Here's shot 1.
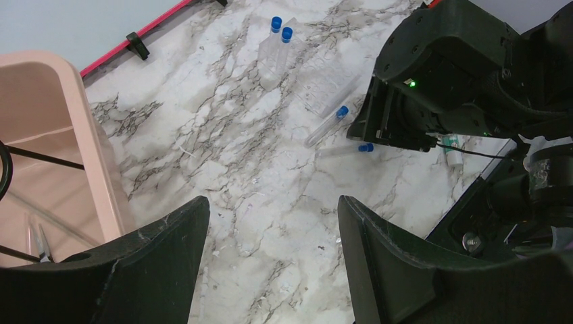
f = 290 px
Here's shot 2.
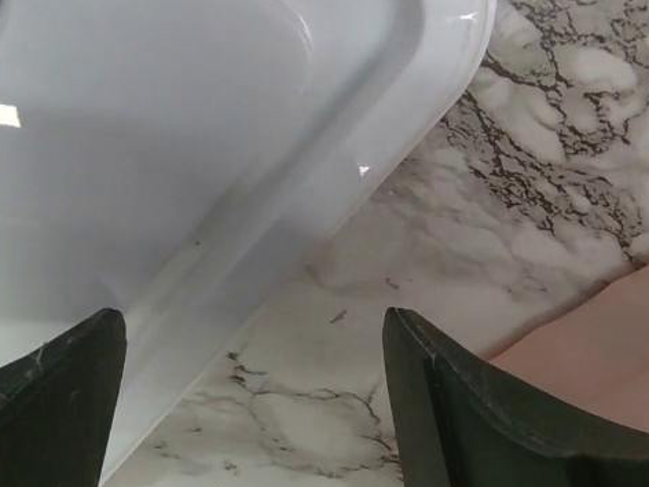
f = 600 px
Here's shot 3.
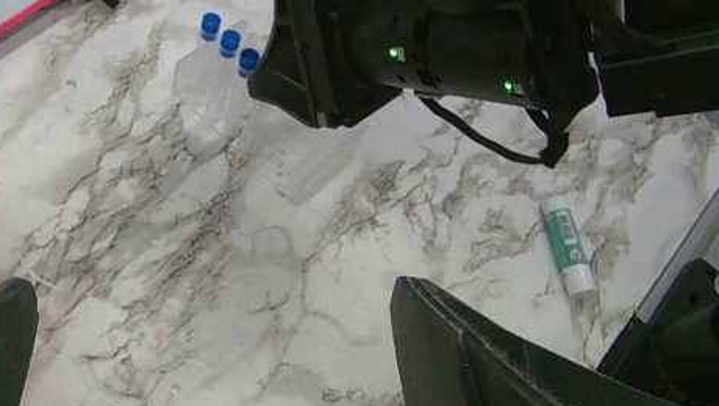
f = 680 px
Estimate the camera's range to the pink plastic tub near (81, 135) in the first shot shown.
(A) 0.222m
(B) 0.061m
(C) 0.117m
(A) 0.222m
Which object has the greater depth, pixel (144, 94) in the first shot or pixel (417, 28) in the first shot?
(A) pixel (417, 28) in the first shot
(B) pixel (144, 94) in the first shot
(B) pixel (144, 94) in the first shot
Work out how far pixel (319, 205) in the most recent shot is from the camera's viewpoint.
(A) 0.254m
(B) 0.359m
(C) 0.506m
(C) 0.506m
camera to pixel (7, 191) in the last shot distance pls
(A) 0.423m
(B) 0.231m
(A) 0.423m
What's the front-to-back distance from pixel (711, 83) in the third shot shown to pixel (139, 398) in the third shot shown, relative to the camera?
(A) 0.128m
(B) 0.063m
(A) 0.128m
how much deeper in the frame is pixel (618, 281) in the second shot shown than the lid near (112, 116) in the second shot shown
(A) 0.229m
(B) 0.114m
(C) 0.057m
(C) 0.057m
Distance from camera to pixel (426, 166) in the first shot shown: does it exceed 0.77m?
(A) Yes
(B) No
(B) No
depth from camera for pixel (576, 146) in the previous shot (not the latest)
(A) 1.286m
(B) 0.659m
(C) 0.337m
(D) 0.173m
(D) 0.173m
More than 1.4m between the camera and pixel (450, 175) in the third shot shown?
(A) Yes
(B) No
(B) No
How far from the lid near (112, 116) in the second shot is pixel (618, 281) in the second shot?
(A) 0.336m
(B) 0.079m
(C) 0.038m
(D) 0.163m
(D) 0.163m
